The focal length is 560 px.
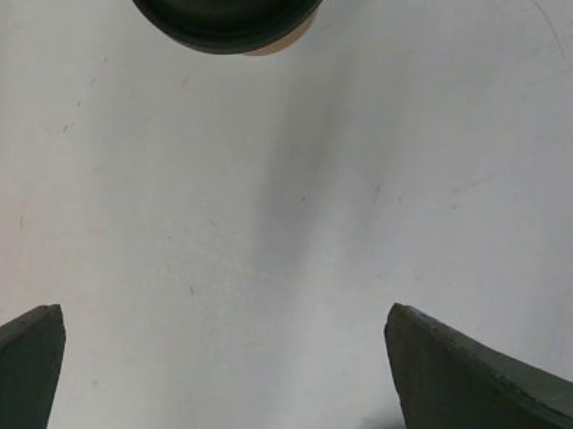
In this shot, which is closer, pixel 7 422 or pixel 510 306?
pixel 7 422

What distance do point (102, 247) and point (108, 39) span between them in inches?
4.67

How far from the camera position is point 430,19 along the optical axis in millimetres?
296

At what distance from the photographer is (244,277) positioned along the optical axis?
1.040ft

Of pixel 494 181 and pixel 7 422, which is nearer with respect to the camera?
pixel 7 422

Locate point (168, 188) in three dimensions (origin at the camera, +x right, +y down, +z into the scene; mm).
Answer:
(-67, -15, 316)

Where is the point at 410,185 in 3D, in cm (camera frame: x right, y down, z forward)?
(6.4, -1.5, 30.4)

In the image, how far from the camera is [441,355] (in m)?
0.114

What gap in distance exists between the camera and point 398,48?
29.8 centimetres

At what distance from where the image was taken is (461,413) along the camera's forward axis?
10.5 cm

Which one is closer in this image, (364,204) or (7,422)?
(7,422)

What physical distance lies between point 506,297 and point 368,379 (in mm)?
85

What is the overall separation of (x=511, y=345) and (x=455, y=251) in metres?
0.058

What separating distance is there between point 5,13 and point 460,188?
273 mm

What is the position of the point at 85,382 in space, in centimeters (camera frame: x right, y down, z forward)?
(-12.5, 10.5, 33.4)

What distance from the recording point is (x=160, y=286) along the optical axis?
0.323 m

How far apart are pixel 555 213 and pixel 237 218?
163mm

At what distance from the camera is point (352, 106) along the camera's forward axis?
30.3 cm

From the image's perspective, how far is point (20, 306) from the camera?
0.333m

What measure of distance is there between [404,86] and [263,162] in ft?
0.269

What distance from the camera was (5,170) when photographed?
0.325 metres
